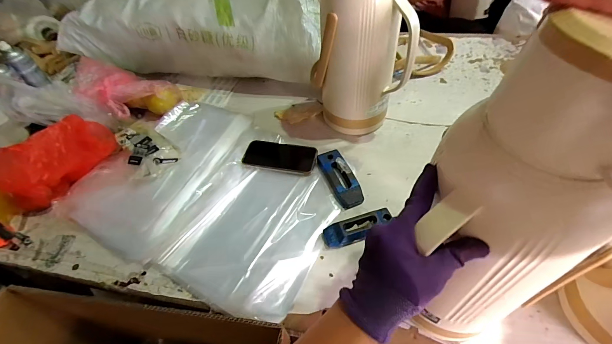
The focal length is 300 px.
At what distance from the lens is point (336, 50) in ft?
1.904

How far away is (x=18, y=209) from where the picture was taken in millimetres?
618

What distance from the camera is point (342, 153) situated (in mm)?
685

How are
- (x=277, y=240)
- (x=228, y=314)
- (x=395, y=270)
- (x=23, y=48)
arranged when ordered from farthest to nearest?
(x=23, y=48)
(x=277, y=240)
(x=228, y=314)
(x=395, y=270)

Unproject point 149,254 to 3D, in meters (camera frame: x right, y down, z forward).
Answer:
(-0.286, 0.150, 0.554)

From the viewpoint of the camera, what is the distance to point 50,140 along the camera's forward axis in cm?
58.0

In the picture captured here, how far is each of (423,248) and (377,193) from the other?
0.364 m

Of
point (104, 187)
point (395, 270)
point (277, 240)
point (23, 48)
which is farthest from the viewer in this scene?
point (23, 48)

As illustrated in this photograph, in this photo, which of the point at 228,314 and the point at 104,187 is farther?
the point at 104,187

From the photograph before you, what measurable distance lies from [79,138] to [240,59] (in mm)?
405

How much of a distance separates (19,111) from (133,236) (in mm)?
364

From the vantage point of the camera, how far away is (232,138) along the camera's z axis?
0.720 metres

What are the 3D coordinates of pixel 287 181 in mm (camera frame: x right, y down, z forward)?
(-40, 21, 649)

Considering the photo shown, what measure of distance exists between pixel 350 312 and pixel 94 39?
0.985 m

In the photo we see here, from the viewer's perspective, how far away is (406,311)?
25.9cm

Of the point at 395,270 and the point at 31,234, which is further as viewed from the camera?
the point at 31,234

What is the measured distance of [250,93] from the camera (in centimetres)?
87.4

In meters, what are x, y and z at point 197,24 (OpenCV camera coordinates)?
(-0.271, -0.370, 0.759)

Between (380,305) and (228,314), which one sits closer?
(380,305)

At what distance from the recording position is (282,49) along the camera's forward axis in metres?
0.761

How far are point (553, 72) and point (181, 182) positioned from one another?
61.8 centimetres

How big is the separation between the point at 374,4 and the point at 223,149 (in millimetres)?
424

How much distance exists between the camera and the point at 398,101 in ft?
2.630
